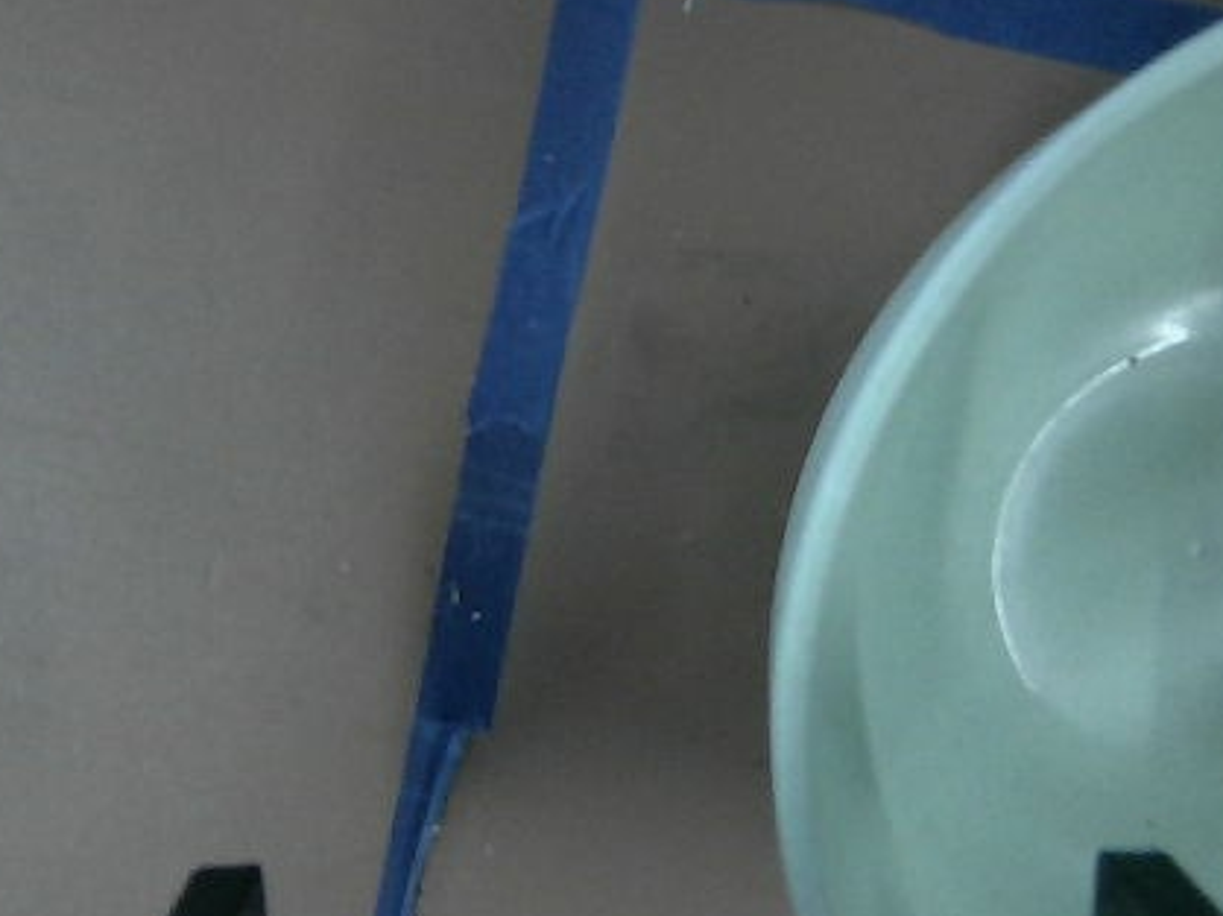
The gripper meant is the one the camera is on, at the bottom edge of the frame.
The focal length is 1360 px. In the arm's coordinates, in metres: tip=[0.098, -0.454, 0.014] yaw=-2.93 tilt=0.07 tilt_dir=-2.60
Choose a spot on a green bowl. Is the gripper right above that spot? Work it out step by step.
Green bowl: at (1139, 575)
Spot straight below the gripper: (648, 815)
Error right in the image ≈ 0.063 m
Error up in the image ≈ 0.031 m
Image right, in the arm's axes = (cos(yaw), sin(yaw)) = (cos(-2.93), sin(-2.93)) = (-0.978, -0.210)
Image up, in the arm's axes = (-sin(yaw), cos(yaw)) = (0.210, -0.978)
Move = error right × image right + error up × image up = 0.063 × (-0.978, -0.210) + 0.031 × (0.210, -0.978) = (-0.055, -0.044) m
New position = tip + move = (0.098, -0.454) + (-0.055, -0.044) = (0.043, -0.498) m
Length of the move = √((-0.055)² + (-0.044)²) = 0.070 m
Lined up (within 0.02 m)? 0.070 ≥ 0.02, so no
